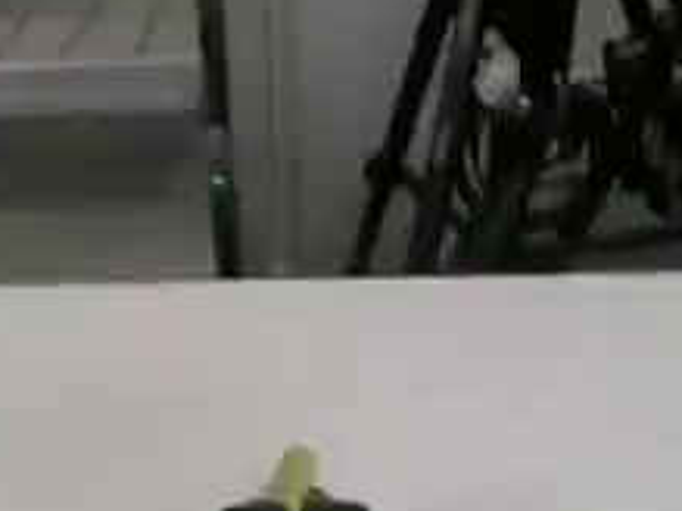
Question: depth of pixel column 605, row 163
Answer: That's 96.1 cm.

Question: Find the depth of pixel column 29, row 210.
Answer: 120.3 cm from the camera.

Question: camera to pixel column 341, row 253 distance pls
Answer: Depth: 134.6 cm.

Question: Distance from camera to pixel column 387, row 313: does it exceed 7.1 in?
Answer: yes

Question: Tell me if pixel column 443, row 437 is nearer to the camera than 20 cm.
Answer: no

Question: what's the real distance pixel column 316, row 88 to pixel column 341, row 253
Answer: Around 21.6 cm, point to point.

